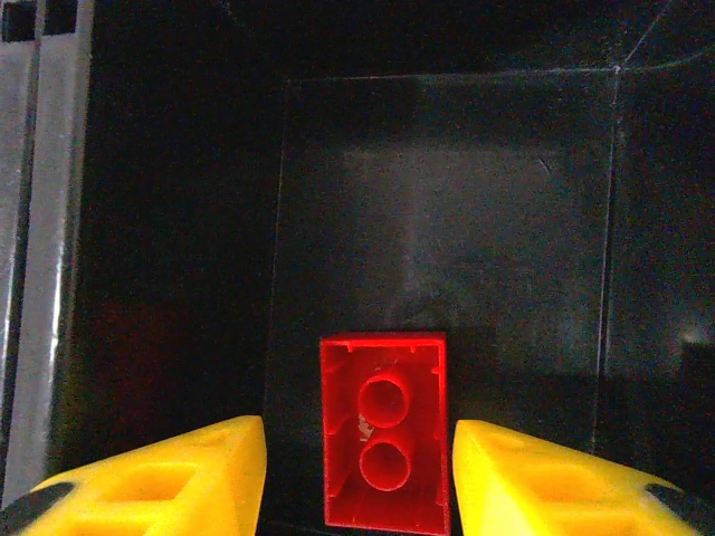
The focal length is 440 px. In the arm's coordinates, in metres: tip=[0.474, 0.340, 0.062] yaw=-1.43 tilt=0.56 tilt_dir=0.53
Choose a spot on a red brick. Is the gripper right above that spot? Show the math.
Red brick: at (385, 440)
Going straight down, the gripper lands at: (376, 421)
Offset right in the picture: about 0.002 m
Offset up in the picture: about -0.004 m
Picture right, in the arm's axes = (cos(yaw), sin(yaw)) = (cos(-1.43), sin(-1.43)) = (0.140, -0.990)
Picture up, in the arm's axes = (-sin(yaw), cos(yaw)) = (0.990, 0.140)
Move = offset right * picture right + offset up * picture up = 0.002 * (0.140, -0.990) + (-0.004) * (0.990, 0.140) = (-0.004, -0.003) m
Target = tip + move = (0.474, 0.340) + (-0.004, -0.003) = (0.470, 0.337) m
Distance to move = sqrt((-0.004)^2 + (-0.003)^2) = 0.005 m
Lined up (within 0.02 m)? 0.005 < 0.02, so yes
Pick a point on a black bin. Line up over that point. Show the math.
Black bin: at (447, 223)
Going straight down, the gripper lands at: (376, 421)
Offset right in the picture: about 0.016 m
Offset up in the picture: about 0.052 m
Picture right, in the arm's axes = (cos(yaw), sin(yaw)) = (cos(-1.43), sin(-1.43)) = (0.140, -0.990)
Picture up, in the arm's axes = (-sin(yaw), cos(yaw)) = (0.990, 0.140)
Move = offset right * picture right + offset up * picture up = 0.016 * (0.140, -0.990) + 0.052 * (0.990, 0.140) = (0.054, -0.009) m
Target = tip + move = (0.474, 0.340) + (0.054, -0.009) = (0.528, 0.331) m
Distance to move = sqrt(0.054^2 + (-0.009)^2) = 0.055 m
Lined up already (within 0.02 m)? 0.055 >= 0.02, so no
